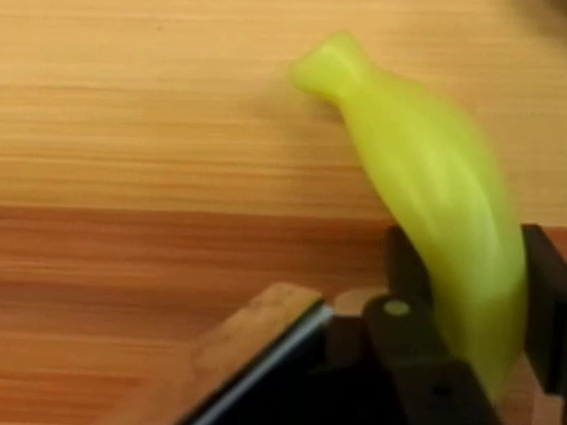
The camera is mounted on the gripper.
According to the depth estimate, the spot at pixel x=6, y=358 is 20.8 centimetres from the camera.
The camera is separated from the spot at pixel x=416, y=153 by 15.0 centimetres.
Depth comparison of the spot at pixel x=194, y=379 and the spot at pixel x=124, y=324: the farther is the spot at pixel x=124, y=324.
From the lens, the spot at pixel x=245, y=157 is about 18.7 centimetres away.
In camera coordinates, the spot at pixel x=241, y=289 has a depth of 19.5 centimetres.
